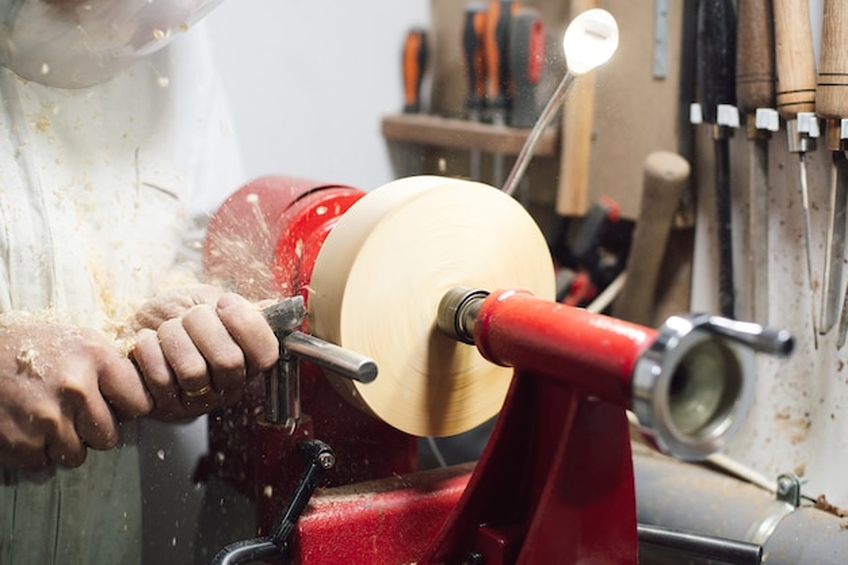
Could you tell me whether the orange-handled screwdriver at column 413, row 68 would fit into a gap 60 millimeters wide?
yes
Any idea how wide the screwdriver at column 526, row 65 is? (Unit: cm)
Somewhere near 3.4 centimeters.
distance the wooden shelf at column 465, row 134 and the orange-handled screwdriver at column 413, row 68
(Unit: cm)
Around 15.5 centimeters.
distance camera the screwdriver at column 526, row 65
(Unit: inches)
The camera is 58.2 inches from the screwdriver at column 526, row 65.
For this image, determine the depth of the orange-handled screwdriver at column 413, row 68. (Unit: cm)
Maybe 163.8 centimeters.
